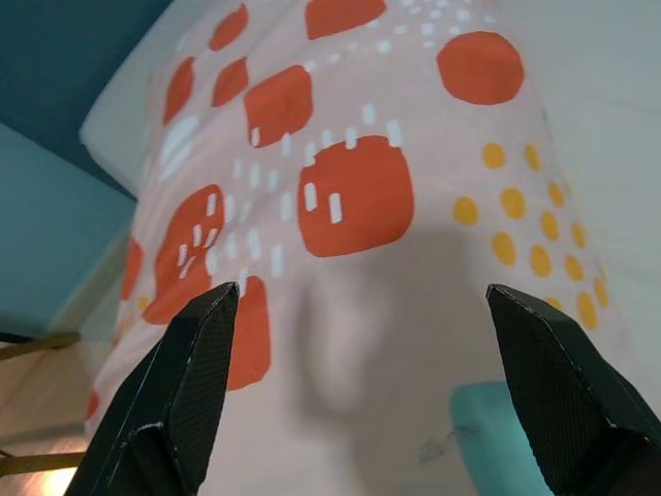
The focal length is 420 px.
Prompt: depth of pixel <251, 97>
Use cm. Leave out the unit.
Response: 28.8

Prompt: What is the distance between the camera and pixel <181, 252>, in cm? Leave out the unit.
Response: 26.7

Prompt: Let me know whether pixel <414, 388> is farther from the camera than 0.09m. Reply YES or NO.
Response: YES

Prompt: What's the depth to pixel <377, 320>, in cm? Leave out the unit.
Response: 18.0

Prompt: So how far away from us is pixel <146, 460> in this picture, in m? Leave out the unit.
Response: 0.066

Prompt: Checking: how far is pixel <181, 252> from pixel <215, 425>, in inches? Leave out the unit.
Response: 7.7

